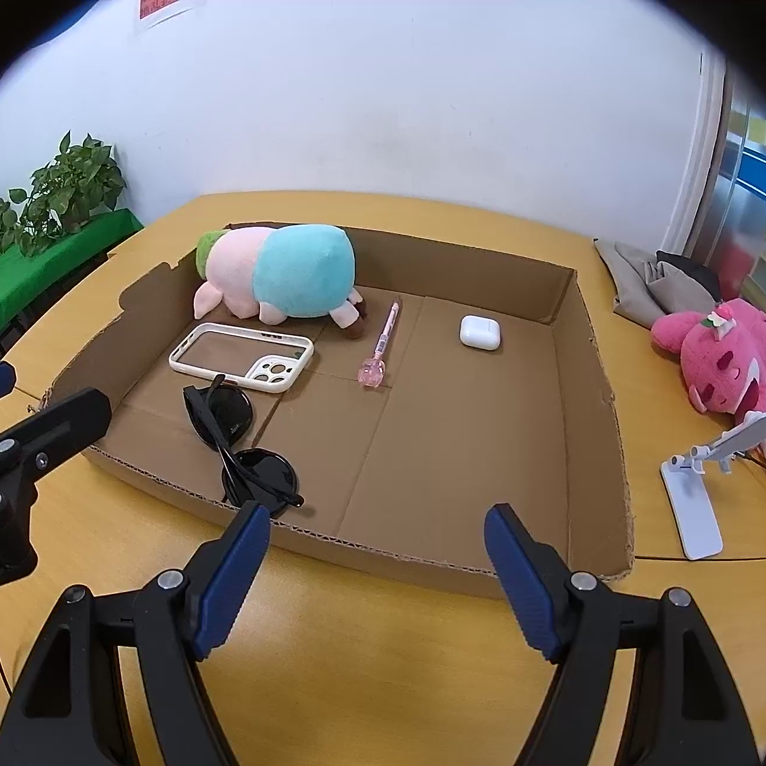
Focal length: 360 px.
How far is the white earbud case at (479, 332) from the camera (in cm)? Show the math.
True span ≈ 4.6 cm
Endpoints: (459, 329), (502, 336)
Span in pixels = √((502 − 459)² + (336 − 329)²) = 44 px
Depth = focal length × true span ÷ span in pixels = 360 × 4.6 ÷ 44 = 37.6 cm
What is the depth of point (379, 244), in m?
0.395
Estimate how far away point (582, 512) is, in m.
0.225
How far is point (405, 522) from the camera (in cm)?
24.3
